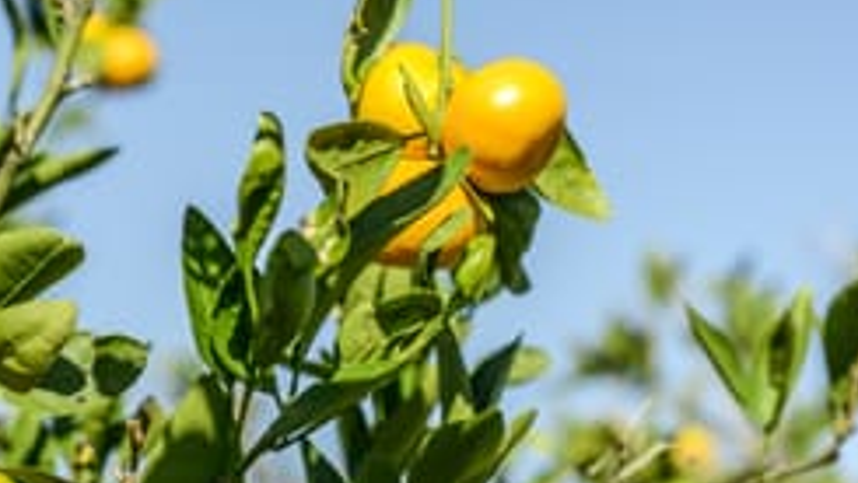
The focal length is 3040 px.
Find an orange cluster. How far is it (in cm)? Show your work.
Location: (467, 127)
Edge pixels: (407, 264), (492, 61)
Size in pixels = √((492 − 407)² + (264 − 61)²) = 220 px
True size ≈ 7.9 cm
Depth = focal length × true size / size in pixels = 3040 × 7.9 / 220 = 109.2 cm
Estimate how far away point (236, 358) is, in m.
1.054
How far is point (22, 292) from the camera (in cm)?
109.2
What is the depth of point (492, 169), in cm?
110.4
